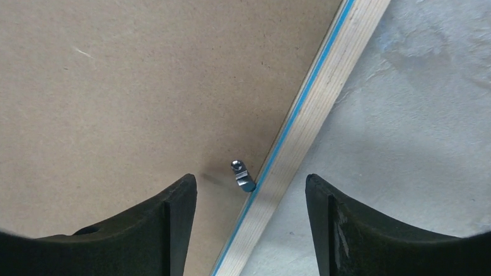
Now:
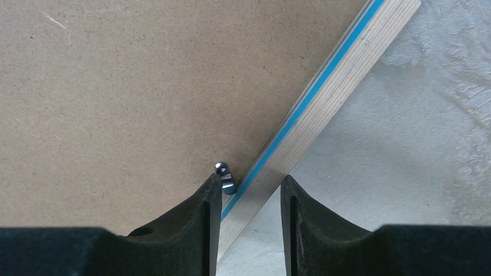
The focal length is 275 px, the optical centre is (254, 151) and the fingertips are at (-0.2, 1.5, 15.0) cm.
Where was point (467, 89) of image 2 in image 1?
out of view
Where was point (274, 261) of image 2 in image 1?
[312, 265]
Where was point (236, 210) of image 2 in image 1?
[254, 209]
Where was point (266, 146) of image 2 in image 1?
[276, 139]
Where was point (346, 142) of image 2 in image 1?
[374, 138]
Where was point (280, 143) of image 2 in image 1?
[287, 134]
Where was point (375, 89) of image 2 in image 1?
[398, 82]
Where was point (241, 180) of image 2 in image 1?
[258, 177]
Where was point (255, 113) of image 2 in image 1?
[261, 108]
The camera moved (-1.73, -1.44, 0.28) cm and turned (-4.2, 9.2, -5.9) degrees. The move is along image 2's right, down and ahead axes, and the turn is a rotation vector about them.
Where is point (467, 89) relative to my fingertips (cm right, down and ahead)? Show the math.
In image 1: out of view, so can't triangulate
Estimated depth ≈ 14.4 cm
Right of the camera ≈ 11.4 cm
Down from the camera ≈ -3.3 cm
From the fingertips = (right, down, depth) − fingertips = (11.4, -3.3, 14.4) − (-0.2, 1.5, 15.0) = (11.6, -4.8, -0.6) cm
Between the fingers? no
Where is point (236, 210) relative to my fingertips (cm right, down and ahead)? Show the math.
In image 1: (254, 209)
Lens distortion: small
With the camera's turn undone = (254, 209) rotated by (4.2, -9.2, 5.9) degrees = (205, 186)
Parallax in x = 205 − 236 = -31 px
Pixels from centre = 205 − 254 = -49 px
Depth = (focal length × move right − pixels from centre × move ahead) ÷ parallax = (275 × (-1.73) − (-49) × 0.28) ÷ (-31) = (-475.75 − (-13.72)) ÷ (-31) = -462.03 ÷ (-31) = 14.9 cm
Right of the camera = (x − centre x) × depth ÷ focal length = (236 − 254) × 14.9 ÷ 275 = -1.0 cm
Down from the camera = (y − centre y) × depth ÷ focal length = (210 − 151) × 14.9 ÷ 275 = 3.2 cm
From the fingertips = (right, down, depth) − fingertips = (-1.0, 3.2, 14.9) − (-0.2, 1.5, 15.0) = (-0.8, 1.7, -0.1) cm
Between the fingers? yes
